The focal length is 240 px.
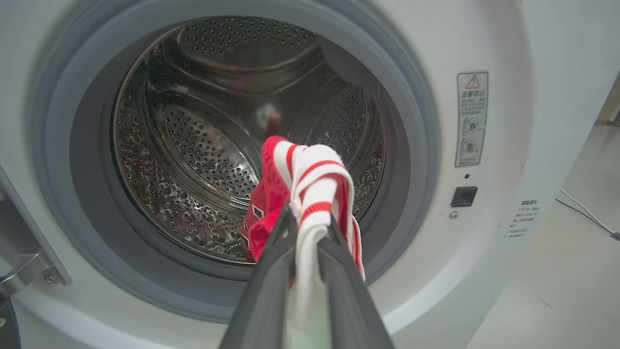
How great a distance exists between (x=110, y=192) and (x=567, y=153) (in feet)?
1.395

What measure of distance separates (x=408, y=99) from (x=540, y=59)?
91mm

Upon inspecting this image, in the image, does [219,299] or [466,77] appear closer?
[466,77]

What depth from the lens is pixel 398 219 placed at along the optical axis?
0.748 ft

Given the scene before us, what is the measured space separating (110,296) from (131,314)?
33mm

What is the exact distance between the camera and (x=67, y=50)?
0.136m

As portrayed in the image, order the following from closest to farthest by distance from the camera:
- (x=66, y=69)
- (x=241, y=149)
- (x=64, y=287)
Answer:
1. (x=66, y=69)
2. (x=64, y=287)
3. (x=241, y=149)

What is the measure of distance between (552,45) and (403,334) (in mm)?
345

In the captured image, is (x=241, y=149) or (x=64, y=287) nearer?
(x=64, y=287)

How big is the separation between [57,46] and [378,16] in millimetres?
197

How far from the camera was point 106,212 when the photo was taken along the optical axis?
0.721 feet

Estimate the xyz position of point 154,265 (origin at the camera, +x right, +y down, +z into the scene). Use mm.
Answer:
(-166, 83, 248)

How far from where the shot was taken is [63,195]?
0.591 ft

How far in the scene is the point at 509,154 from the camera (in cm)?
19.3

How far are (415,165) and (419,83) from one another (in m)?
0.064

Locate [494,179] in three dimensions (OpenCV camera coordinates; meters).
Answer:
(0.165, -0.007, 0.208)

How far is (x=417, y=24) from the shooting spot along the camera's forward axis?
0.143 meters

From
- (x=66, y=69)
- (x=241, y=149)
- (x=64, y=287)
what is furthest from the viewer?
(x=241, y=149)

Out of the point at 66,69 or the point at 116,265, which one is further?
the point at 116,265

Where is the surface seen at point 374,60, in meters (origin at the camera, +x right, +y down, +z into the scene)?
(0.043, -0.086, 0.158)

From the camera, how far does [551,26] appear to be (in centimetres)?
14.0

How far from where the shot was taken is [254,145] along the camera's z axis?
522 millimetres

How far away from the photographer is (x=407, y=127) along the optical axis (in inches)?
7.03
